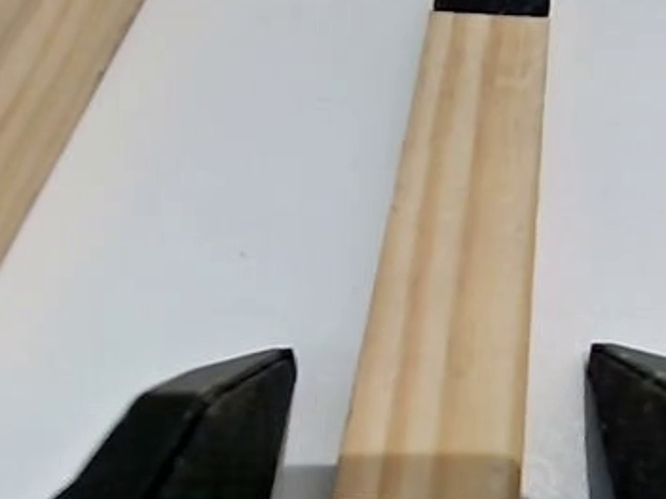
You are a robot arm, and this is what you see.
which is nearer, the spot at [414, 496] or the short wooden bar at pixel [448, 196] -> The spot at [414, 496].
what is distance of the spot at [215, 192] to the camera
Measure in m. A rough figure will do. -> 0.12 m.
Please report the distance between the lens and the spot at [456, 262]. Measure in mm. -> 96 mm.
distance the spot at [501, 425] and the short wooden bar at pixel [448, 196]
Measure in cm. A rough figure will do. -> 4 cm.
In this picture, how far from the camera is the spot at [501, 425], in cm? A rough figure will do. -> 8 cm.
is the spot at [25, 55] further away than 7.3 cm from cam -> Yep.
